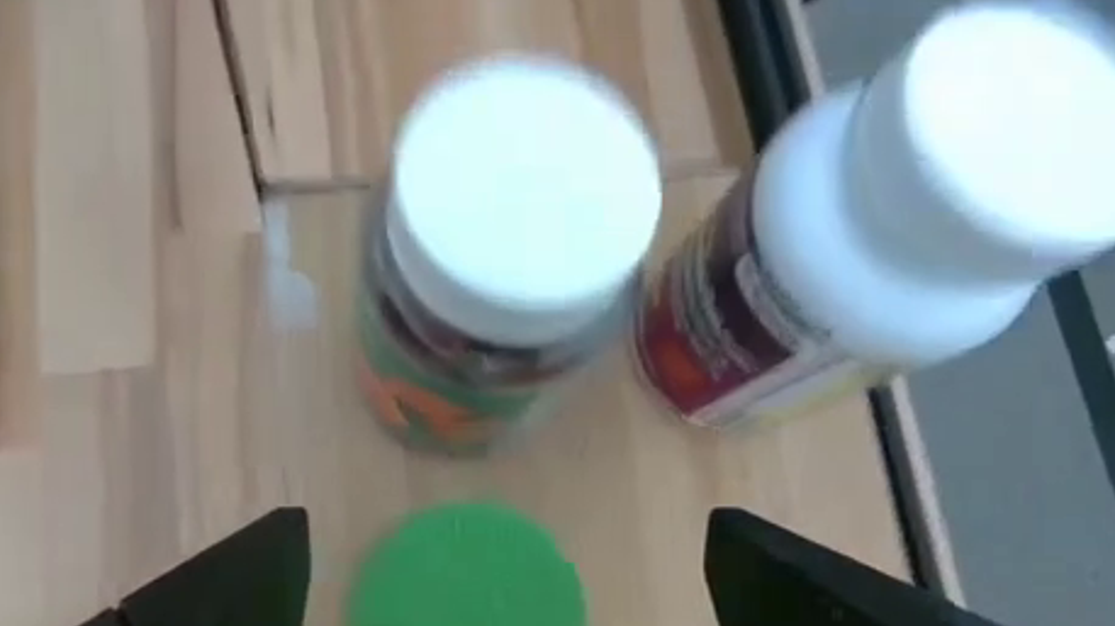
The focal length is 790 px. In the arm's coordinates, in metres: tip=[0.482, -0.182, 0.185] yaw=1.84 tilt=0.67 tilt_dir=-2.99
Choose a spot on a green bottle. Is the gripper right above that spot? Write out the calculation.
Green bottle: pixel (468, 622)
Where the gripper would land: (483, 563)
Gap right in the picture ≈ -0.003 m
Gap up in the picture ≈ -0.011 m
Picture right, in the arm's axes = (cos(yaw), sin(yaw)) = (cos(1.84), sin(1.84)) = (-0.266, 0.964)
Picture up, in the arm's axes = (-sin(yaw), cos(yaw)) = (-0.964, -0.266)
Move = gap right * picture right + gap up * picture up = -0.003 * (-0.266, 0.964) + (-0.011) * (-0.964, -0.266) = (0.011, 0.000) m
Target = tip + move = (0.482, -0.182) + (0.011, 0.000) = (0.493, -0.182) m
Distance to move = sqrt(0.011^2 + 0.000^2) = 0.011 m
Lined up (within 0.02 m)? 0.011 < 0.02, so yes
